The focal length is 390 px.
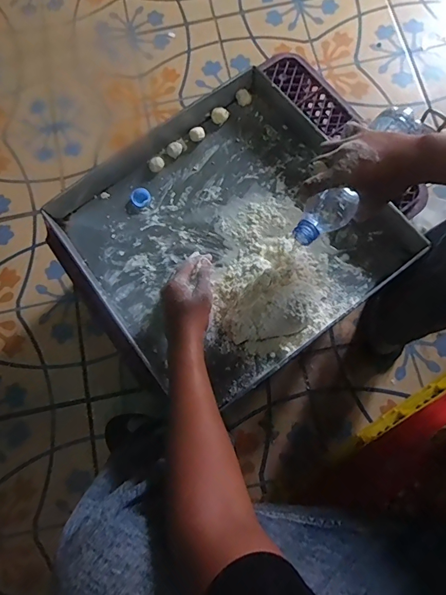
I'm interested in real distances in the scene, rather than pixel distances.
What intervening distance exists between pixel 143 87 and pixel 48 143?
31.3 cm

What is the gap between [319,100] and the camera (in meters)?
0.75

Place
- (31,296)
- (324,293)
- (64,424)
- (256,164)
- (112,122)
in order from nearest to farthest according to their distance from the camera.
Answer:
1. (324,293)
2. (256,164)
3. (64,424)
4. (31,296)
5. (112,122)

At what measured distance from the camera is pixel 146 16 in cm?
115.4

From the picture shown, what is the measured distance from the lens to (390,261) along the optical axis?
2.122ft

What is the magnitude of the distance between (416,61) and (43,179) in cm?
107.2

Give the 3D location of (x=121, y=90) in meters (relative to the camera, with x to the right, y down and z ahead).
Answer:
(-0.279, -0.567, 1.068)

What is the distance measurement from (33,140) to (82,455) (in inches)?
33.97

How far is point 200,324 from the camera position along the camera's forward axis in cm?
53.7

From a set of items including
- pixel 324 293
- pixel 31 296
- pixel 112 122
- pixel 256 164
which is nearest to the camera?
pixel 324 293

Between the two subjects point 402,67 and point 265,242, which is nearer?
point 265,242

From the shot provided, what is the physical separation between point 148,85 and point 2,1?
60.0 centimetres

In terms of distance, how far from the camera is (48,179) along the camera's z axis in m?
1.05

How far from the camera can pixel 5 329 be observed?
936 mm

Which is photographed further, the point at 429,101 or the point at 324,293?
the point at 429,101

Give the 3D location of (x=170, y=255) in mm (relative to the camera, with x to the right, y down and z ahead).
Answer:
(-90, -73, 675)

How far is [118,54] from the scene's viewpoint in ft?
3.67

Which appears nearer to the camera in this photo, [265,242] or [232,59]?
[265,242]

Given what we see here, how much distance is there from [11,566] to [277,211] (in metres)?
0.91

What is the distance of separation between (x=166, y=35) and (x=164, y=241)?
808 millimetres

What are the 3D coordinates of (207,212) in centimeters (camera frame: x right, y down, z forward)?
(-2.8, -15.2, 69.6)

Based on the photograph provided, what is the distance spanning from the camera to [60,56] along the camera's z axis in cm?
114.7

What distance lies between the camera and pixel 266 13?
1.14 m
